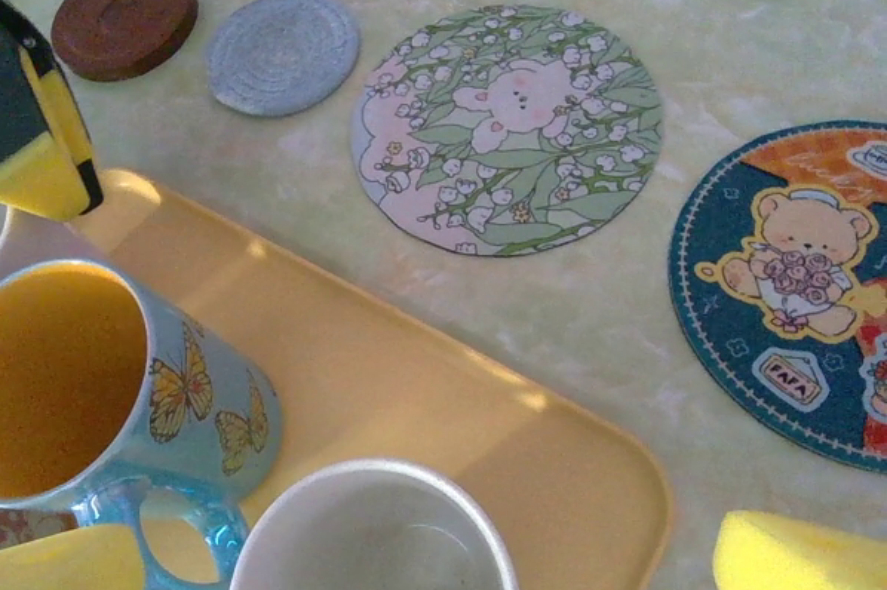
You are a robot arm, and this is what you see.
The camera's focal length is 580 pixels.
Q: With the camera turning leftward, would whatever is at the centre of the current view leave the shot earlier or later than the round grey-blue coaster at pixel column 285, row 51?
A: earlier
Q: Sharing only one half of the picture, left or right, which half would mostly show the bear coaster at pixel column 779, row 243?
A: right
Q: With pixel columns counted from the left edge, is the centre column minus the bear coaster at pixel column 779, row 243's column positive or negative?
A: negative
